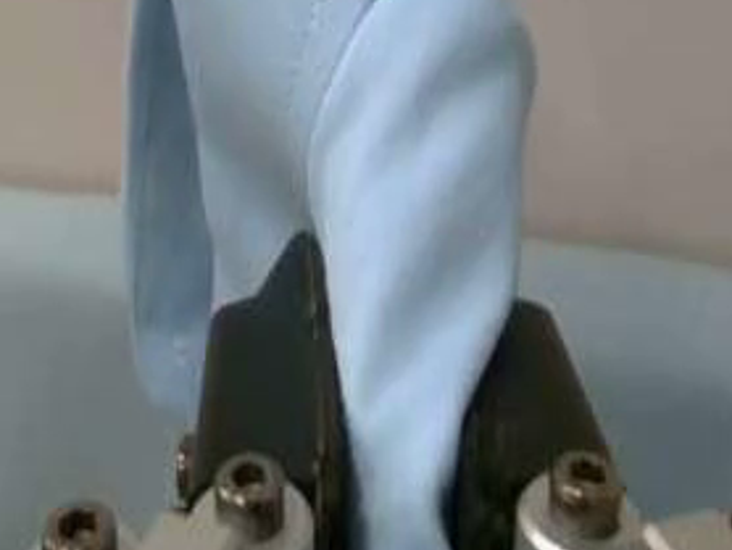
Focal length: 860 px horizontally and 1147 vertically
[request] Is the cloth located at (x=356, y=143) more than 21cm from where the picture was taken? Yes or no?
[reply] No
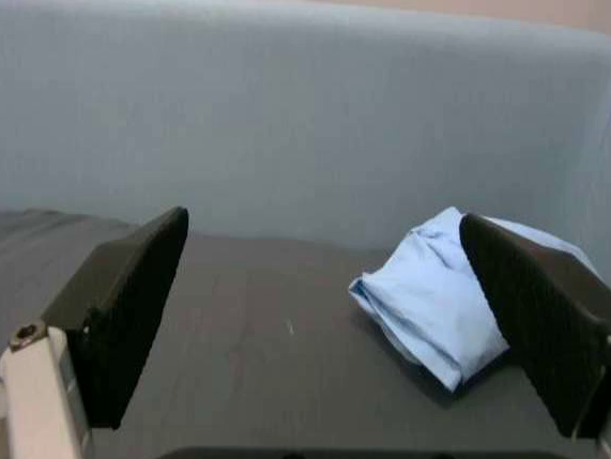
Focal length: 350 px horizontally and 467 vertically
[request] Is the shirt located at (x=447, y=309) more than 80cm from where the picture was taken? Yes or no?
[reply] No
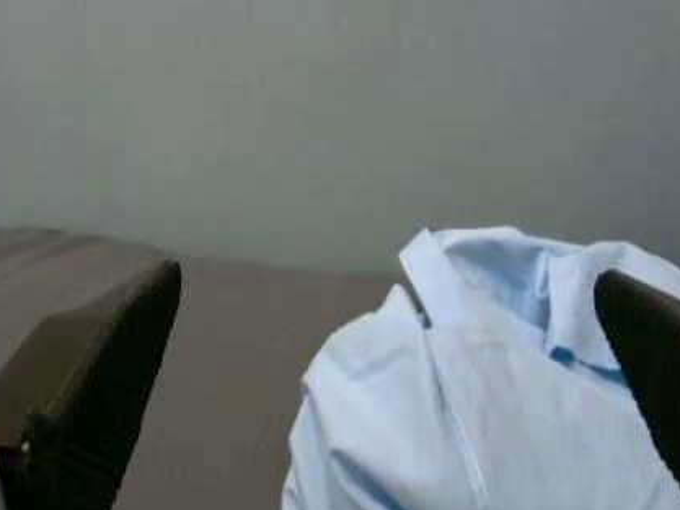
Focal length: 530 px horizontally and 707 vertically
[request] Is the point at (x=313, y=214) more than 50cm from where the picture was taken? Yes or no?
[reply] Yes
